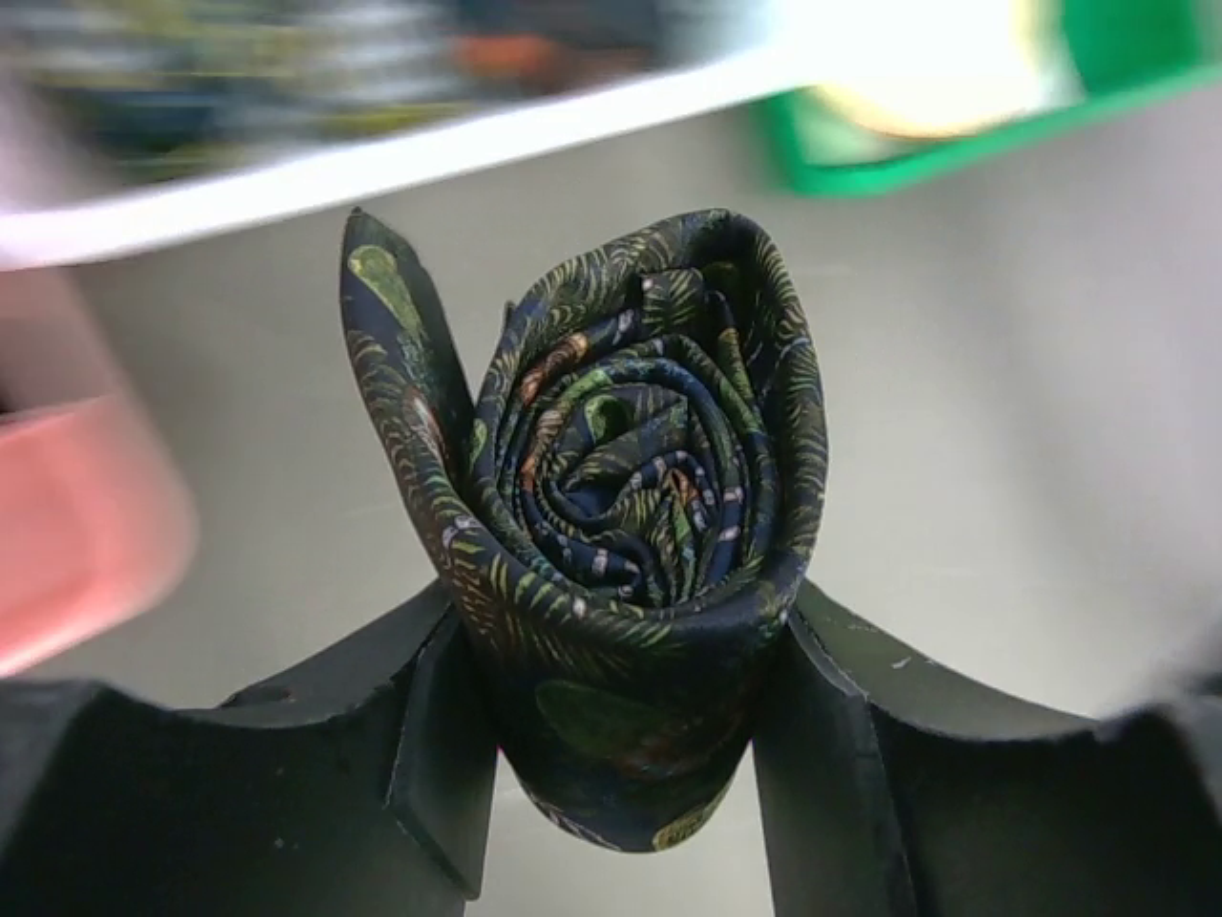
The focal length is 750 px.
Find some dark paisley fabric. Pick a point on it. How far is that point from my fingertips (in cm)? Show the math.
Where the fingertips would meet: at (625, 556), depth: about 14.9 cm
Dark paisley fabric: at (617, 511), depth: about 10.1 cm
Ahead = object depth - fingertip depth = 10.1 - 14.9 = -4.8 cm
Right of the fingertips: about -0.1 cm
Down from the fingertips: about -1.2 cm
Total distance = sqrt(ahead^2 + right^2 + down^2) = sqrt((-4.8)^2 + (-0.1)^2 + (-1.2)^2) = 4.9 cm
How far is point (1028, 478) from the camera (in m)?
0.51
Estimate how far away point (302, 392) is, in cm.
32.2
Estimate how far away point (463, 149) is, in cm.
23.8
